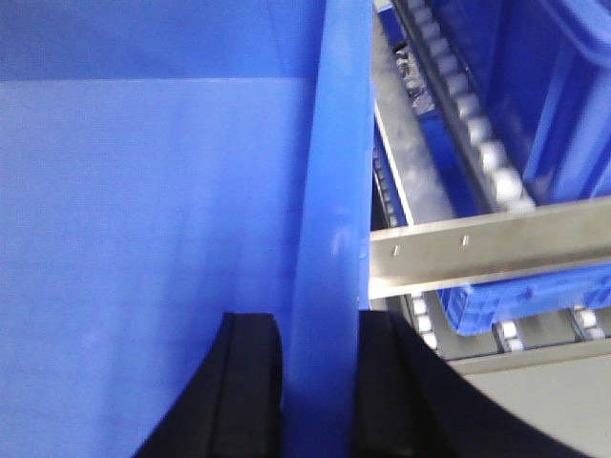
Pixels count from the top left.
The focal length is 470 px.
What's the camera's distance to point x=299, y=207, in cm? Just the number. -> 30.1
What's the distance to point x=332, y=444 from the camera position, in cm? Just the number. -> 9.0
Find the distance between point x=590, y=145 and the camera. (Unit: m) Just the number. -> 0.330
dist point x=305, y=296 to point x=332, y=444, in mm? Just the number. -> 32
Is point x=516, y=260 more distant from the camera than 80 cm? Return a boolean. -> false
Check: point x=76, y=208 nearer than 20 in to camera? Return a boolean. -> true
